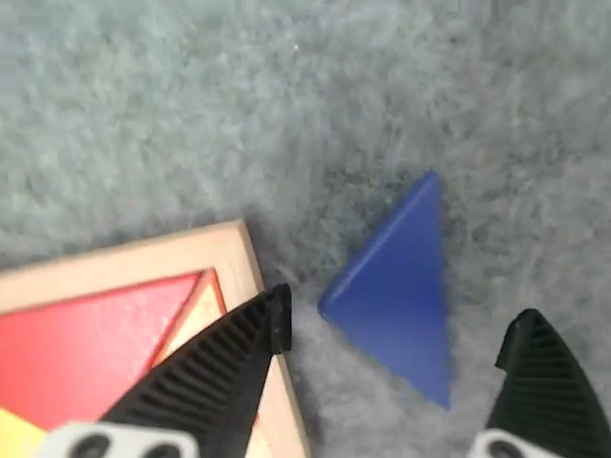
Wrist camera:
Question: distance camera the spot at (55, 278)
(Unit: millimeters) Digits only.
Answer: 146

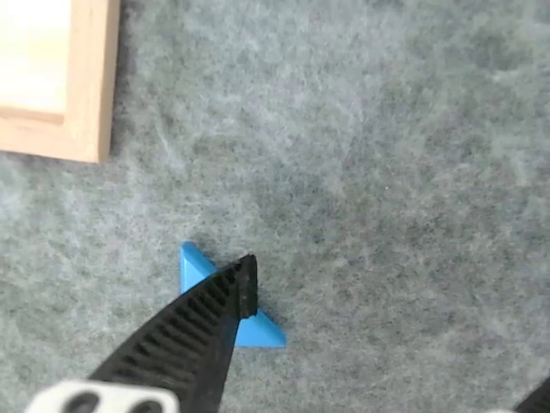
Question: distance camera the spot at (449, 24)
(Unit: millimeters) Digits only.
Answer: 126

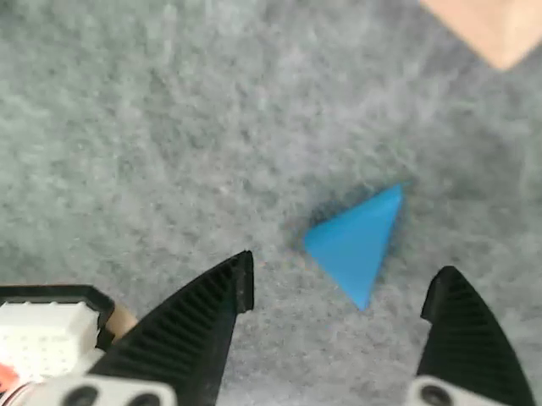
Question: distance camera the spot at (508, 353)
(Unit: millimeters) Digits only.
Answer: 86

